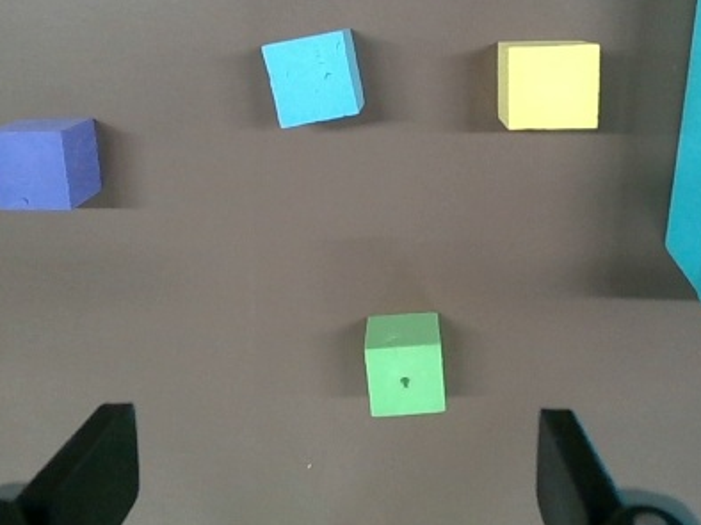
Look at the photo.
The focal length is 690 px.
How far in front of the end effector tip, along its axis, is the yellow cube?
32.9 cm
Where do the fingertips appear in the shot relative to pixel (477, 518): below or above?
above
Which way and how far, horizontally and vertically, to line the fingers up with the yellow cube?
12.6 cm to the right and 8.9 cm up
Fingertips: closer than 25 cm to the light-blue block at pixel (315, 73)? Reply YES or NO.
NO
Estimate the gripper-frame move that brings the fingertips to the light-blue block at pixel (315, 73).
3.8 cm to the left, 9.2 cm up and 33.6 cm forward
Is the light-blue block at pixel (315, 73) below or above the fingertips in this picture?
above
